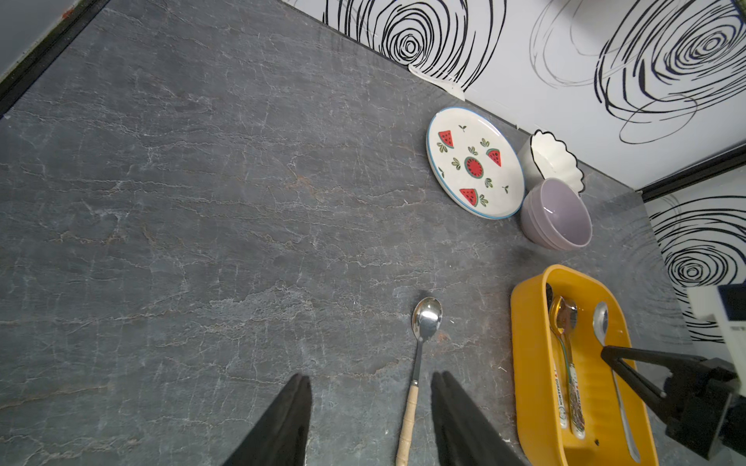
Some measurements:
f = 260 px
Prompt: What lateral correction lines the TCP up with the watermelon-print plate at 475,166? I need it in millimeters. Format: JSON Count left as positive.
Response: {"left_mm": -184}

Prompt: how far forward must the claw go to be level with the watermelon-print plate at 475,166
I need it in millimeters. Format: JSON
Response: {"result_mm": 394}

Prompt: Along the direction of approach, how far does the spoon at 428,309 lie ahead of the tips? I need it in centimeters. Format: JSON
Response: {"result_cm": 19.5}

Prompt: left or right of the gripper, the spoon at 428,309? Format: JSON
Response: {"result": "right"}

